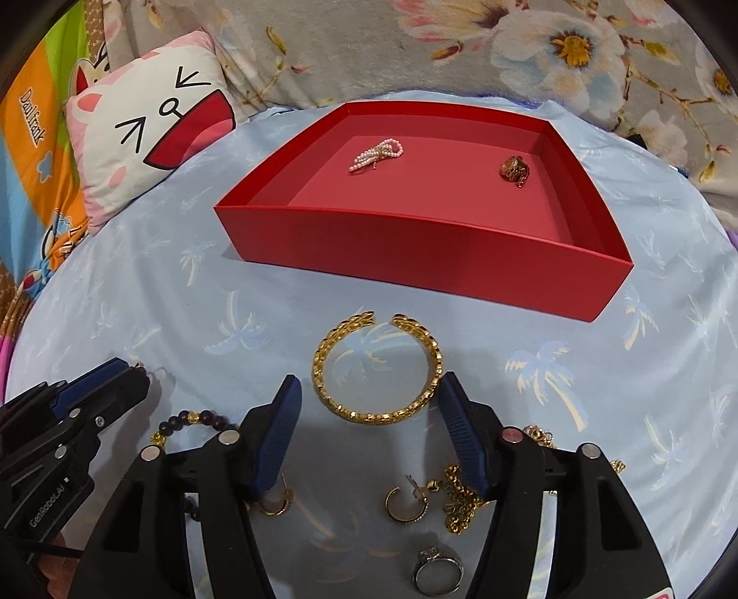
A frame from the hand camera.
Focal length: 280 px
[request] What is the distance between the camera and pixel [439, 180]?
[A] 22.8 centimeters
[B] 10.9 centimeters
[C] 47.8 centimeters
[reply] A
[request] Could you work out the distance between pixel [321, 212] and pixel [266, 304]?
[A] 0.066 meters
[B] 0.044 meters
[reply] A
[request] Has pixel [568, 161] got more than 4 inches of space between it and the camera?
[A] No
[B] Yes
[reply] B
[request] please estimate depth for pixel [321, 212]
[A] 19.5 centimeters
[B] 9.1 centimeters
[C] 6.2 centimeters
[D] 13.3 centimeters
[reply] D
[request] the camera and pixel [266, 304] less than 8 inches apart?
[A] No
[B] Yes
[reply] B
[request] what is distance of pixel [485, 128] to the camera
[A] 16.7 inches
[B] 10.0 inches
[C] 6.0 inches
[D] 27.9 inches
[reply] B
